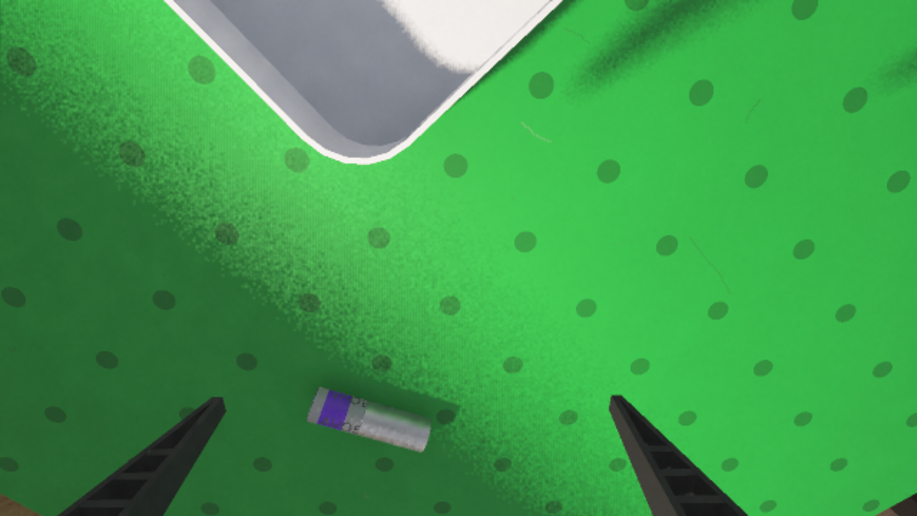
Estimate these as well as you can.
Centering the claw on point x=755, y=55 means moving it 142 millimeters to the right and 91 millimeters up.
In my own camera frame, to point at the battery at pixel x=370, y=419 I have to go down.
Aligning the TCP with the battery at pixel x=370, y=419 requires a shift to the left.
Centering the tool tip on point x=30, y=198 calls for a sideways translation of 184 millimeters to the left.
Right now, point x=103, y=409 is 227 millimeters from the gripper tips.
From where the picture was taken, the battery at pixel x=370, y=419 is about 232 millimeters away.
